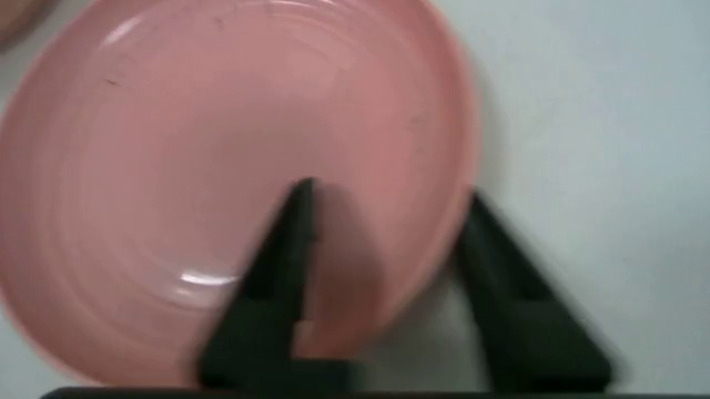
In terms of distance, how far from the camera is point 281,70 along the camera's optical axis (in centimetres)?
16.5

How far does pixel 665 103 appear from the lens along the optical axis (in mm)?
141

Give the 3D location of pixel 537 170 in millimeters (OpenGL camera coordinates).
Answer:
(72, 10, -141)

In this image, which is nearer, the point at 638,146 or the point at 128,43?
the point at 638,146

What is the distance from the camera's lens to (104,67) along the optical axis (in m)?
0.18

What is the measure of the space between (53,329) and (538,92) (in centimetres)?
21.0

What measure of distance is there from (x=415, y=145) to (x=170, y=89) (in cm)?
12.0

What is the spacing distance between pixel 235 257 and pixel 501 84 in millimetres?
131

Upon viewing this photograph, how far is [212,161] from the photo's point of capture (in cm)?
16.1

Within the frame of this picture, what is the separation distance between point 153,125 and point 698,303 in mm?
228

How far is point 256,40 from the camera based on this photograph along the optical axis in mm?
169

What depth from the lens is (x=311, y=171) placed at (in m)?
0.15

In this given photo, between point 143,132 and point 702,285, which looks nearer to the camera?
point 702,285

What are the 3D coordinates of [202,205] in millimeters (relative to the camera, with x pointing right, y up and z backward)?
(-66, -4, -157)

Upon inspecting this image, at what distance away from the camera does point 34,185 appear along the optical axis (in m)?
0.17

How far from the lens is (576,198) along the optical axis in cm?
13.8

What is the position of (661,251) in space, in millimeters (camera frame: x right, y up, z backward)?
(111, -20, -129)

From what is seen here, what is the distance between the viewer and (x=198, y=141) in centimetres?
16.4

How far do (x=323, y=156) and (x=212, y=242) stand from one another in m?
0.06
